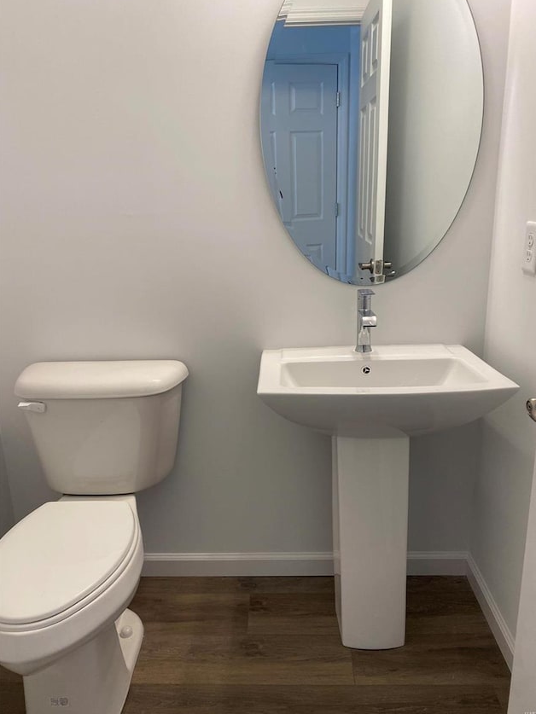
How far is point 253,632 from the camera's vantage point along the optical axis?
174 centimetres

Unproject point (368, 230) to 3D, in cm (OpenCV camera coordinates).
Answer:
(28, -36, 168)

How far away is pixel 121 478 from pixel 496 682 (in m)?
1.13

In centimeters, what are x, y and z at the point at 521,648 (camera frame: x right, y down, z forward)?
(48, 56, 113)

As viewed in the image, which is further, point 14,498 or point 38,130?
point 14,498

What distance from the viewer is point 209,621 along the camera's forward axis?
1.79 m

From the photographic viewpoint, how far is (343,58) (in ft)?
5.10

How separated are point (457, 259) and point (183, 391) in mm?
895

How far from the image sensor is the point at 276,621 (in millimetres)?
1779

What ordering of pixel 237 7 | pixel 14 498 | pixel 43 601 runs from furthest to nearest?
1. pixel 14 498
2. pixel 237 7
3. pixel 43 601

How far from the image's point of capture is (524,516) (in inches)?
59.6

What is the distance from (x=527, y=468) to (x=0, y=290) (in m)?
1.53

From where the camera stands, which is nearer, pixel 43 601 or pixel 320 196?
pixel 43 601

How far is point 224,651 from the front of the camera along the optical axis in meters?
1.67

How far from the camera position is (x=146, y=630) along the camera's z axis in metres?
1.76

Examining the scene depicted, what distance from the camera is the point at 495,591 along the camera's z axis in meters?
1.71

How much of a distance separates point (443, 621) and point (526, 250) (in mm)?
1096

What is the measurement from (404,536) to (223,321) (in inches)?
31.1

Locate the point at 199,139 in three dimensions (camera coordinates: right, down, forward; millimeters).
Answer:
(-187, -593, 1615)

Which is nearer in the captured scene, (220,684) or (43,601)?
(43,601)

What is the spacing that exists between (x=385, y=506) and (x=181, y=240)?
0.92 metres

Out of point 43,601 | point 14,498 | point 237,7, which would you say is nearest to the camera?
point 43,601

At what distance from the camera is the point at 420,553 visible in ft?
6.40
